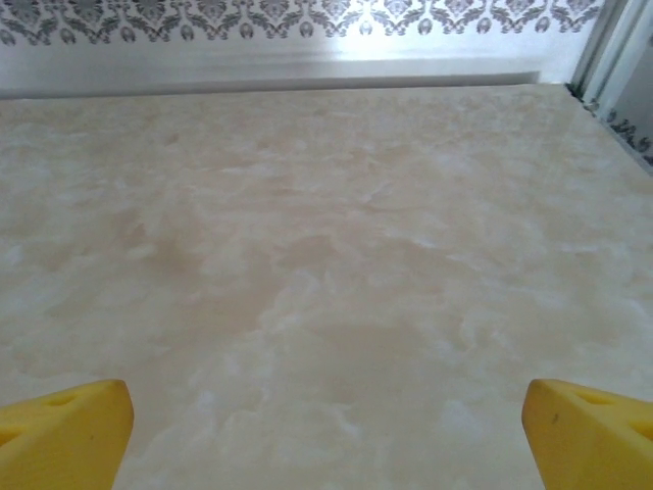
| distance from camera to the spot at (312, 133) | 0.34 metres. |
| depth at the spot at (158, 254) | 0.25 metres. |
| the spot at (447, 97) range from camera | 0.38 metres. |
